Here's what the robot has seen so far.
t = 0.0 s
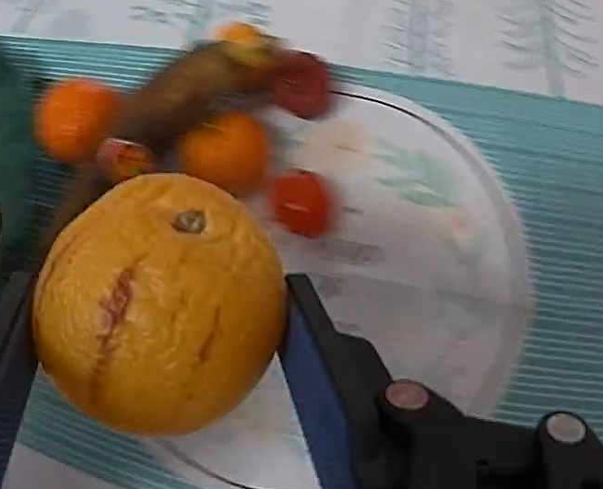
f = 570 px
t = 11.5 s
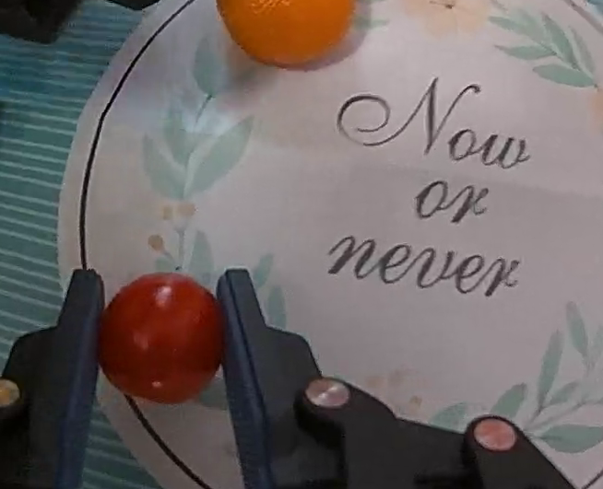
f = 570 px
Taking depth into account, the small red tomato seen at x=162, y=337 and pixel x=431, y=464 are 5.6cm apart.
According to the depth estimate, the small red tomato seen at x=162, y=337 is 10.6cm from the camera.
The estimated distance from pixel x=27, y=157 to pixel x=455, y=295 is 12.6cm.
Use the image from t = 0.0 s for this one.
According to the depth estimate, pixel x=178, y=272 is 10.0cm from the camera.
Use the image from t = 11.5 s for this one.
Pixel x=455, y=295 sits 14.5cm from the camera.
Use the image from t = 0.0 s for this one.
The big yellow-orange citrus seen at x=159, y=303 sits 9.8cm from the camera.
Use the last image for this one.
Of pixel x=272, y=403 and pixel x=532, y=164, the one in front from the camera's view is pixel x=272, y=403.
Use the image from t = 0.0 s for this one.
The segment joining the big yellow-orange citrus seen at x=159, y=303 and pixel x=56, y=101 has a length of 20.1cm.
